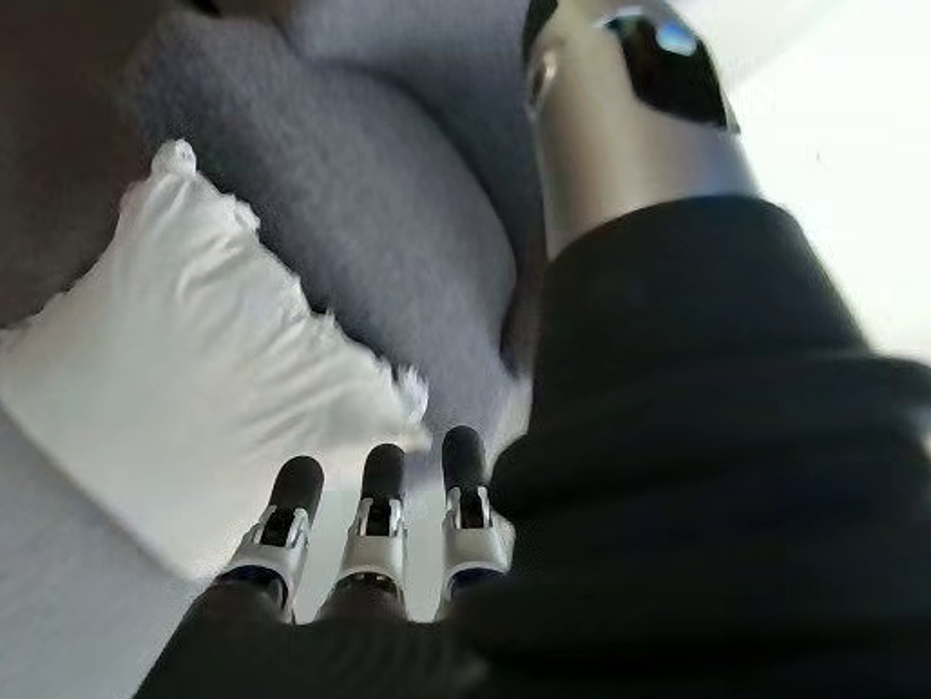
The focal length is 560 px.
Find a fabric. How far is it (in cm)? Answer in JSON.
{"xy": [183, 372], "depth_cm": 56.8}
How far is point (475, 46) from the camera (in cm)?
102.4
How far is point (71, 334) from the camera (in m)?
0.595
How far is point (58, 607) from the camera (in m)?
0.647
